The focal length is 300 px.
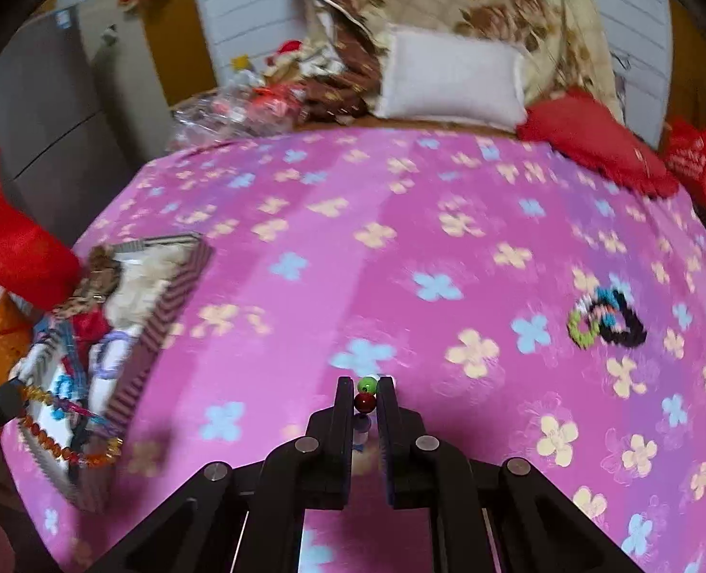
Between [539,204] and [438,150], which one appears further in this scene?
[438,150]

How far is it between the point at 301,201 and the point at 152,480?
36.8cm

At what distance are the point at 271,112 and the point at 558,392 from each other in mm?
877

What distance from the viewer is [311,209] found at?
0.369 meters

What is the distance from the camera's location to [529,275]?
0.254m

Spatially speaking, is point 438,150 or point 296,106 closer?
point 438,150

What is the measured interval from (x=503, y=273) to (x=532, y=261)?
44mm

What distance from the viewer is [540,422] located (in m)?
0.164

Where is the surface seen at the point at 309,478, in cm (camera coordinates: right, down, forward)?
(-1.2, 5.0, 6.4)

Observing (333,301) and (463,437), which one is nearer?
(463,437)

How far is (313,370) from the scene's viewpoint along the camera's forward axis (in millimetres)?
220

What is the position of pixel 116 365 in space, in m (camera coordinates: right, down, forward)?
(-0.263, 0.080, 0.240)

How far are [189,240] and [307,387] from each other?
0.798 ft

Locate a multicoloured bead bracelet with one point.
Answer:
(366,398)

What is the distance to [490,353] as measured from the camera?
0.208 m

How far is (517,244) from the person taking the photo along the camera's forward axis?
0.285m

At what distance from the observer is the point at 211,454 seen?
0.179 metres

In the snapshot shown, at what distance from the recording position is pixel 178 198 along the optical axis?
1.631ft
